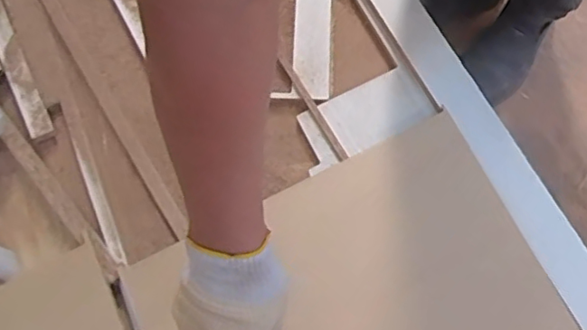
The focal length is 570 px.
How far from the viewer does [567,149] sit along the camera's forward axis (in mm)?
881

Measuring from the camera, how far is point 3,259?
2.452 ft

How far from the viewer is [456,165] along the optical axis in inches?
28.32

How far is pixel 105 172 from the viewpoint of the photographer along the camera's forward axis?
2.528 feet

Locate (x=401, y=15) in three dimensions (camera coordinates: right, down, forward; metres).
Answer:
(0.154, -0.212, 0.776)

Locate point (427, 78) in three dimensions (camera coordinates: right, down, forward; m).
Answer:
(0.185, -0.120, 0.756)

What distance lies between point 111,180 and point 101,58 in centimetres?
17.1

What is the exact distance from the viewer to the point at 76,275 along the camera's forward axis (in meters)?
0.728

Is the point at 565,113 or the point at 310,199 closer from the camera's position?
the point at 310,199

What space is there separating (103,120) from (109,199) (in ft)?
0.364

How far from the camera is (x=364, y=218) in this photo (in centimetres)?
69.9

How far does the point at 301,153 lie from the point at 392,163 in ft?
0.406

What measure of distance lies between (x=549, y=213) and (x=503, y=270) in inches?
3.74

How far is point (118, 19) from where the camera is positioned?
0.823m

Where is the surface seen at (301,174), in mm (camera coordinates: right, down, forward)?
(14, 11, 764)

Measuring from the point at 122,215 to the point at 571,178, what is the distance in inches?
26.18

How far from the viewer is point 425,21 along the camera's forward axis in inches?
30.34

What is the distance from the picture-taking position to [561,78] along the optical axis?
0.903 meters

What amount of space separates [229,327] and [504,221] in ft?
1.287

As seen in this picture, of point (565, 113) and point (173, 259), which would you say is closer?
point (173, 259)
